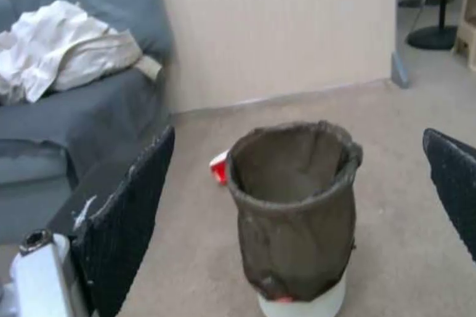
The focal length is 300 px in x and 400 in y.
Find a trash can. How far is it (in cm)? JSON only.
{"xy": [290, 172], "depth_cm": 70.3}
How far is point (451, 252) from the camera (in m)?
0.69
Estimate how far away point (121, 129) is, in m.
1.08
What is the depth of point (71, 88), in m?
1.09
